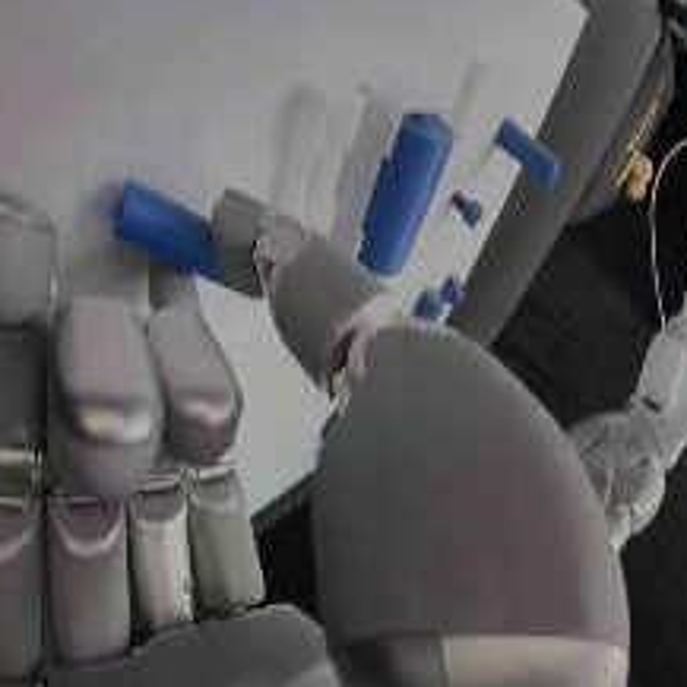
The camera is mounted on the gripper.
Q1. Out of the small blue peg at x=172, y=226 and pixel x=463, y=4, which one is the farther away? Reply in plain English.
A1. Checking the small blue peg at x=172, y=226 against pixel x=463, y=4, the farther from the camera turns out to be pixel x=463, y=4.

Q2. Which is the more distant of pixel x=599, y=33 and pixel x=286, y=99? Reply in plain English.
A2. When pixel x=599, y=33 and pixel x=286, y=99 are compared by camera distance, the farther is pixel x=599, y=33.

Q3. How long would a straight line from pixel x=584, y=273 to the small blue peg at x=172, y=226 be? Report lengths in centimetres. Reply in plain English.
A3. Pixel x=584, y=273 and the small blue peg at x=172, y=226 sit about 261.1 cm from each other.

Q4. Estimate depth: pixel x=584, y=273. Report lengths in centimetres. Reply in plain English.
A4. The distance between the lens and pixel x=584, y=273 is 227.3 cm.

Q5. How far away from the viewer does pixel x=264, y=337 sit? Report lengths in centimetres. Reply in plain English.
A5. Relative to the camera, pixel x=264, y=337 sits at a depth of 20.9 cm.

